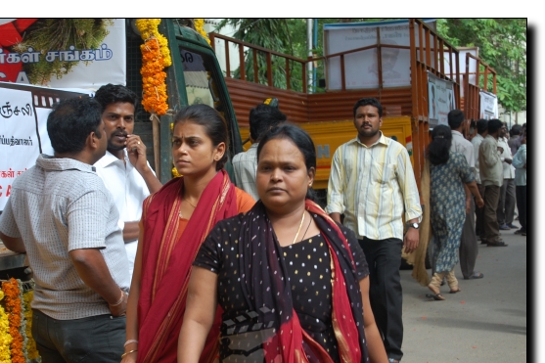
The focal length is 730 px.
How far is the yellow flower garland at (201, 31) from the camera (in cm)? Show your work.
Endpoints: (201, 18), (209, 45)
Real span ≈ 21.6 cm
Span in the image = √((209 - 201)² + (45 - 18)²) = 28 px
Depth = focal length · real span / span in the image = 730 · 21.6 / 28 = 563.1 cm
